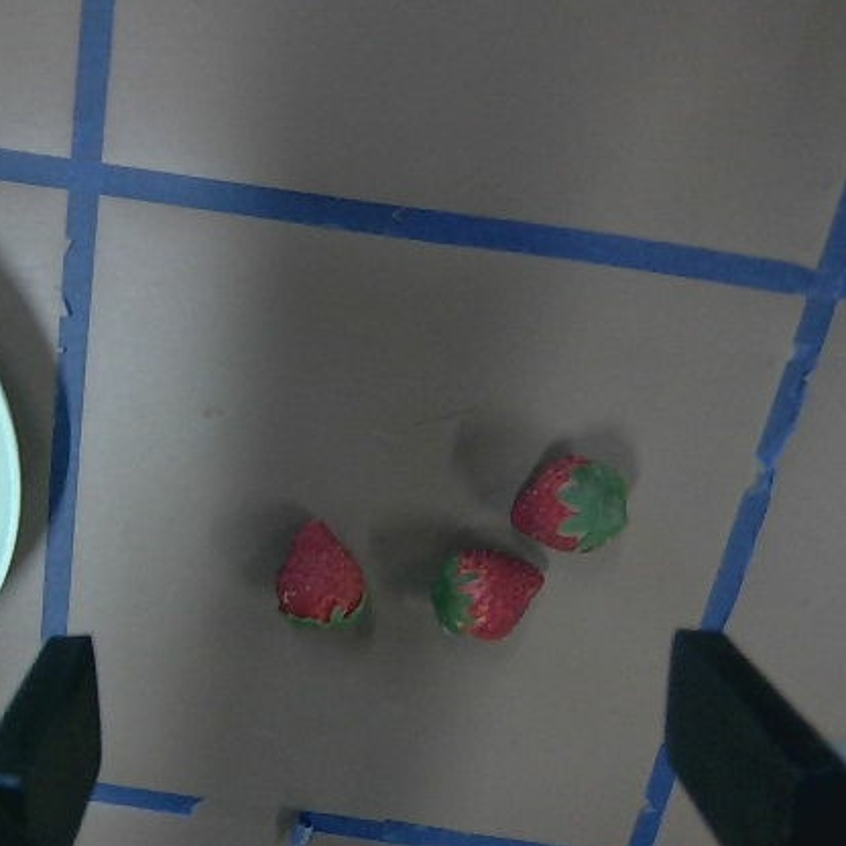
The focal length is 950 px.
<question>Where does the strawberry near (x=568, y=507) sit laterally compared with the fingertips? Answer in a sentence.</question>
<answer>The left/right displacement of the strawberry near (x=568, y=507) relative to the tool tip is 6.6 cm right.</answer>
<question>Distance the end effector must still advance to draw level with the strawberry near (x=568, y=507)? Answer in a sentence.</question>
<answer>Looking down the gripper's axis, the fingertips are behind the strawberry near (x=568, y=507) by 14.1 cm.</answer>
